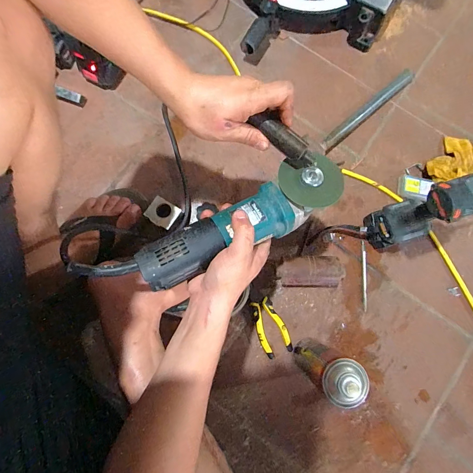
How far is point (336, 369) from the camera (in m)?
0.463
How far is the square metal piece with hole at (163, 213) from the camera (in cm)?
59.9
